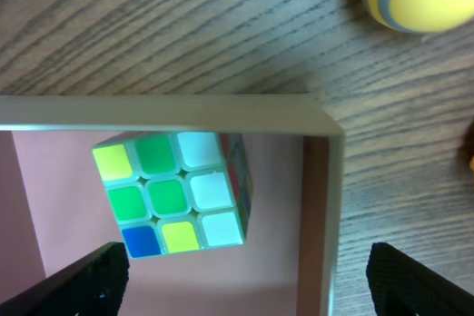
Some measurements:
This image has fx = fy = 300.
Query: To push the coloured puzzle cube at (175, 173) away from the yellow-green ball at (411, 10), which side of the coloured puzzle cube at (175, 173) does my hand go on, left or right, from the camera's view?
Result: right
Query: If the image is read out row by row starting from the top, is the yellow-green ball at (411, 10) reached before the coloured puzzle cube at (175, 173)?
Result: yes
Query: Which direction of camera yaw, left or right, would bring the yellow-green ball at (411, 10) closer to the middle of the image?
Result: right
